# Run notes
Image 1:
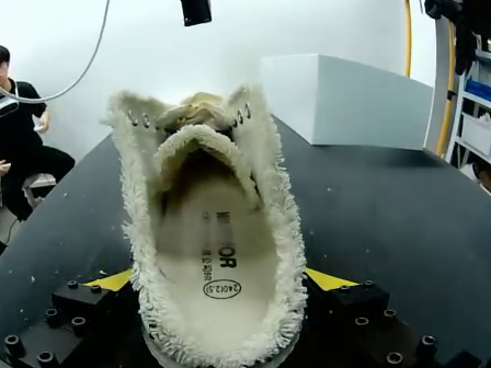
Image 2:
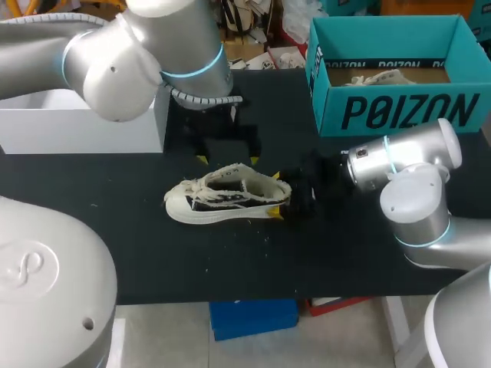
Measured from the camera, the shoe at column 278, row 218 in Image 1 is 0.092 metres away.
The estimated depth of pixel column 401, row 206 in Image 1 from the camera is 0.202 metres.
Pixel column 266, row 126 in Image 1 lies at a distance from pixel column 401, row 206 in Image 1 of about 0.189 metres.
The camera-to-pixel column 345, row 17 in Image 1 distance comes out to 1.180 metres.
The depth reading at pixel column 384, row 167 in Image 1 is 0.287 metres.
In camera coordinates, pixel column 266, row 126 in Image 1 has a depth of 0.106 metres.
